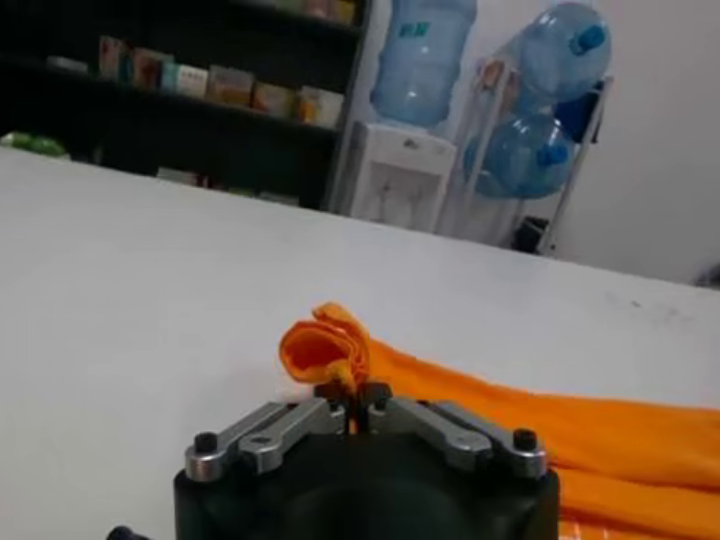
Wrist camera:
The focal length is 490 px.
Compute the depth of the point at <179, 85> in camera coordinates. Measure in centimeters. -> 160 centimetres
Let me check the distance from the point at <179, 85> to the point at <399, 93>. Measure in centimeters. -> 74 centimetres
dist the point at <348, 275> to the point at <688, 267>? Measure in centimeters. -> 228 centimetres
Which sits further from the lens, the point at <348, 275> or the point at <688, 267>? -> The point at <688, 267>
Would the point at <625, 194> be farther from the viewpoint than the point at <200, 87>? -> Yep
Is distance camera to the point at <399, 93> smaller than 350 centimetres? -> Yep
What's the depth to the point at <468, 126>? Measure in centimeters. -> 179 centimetres
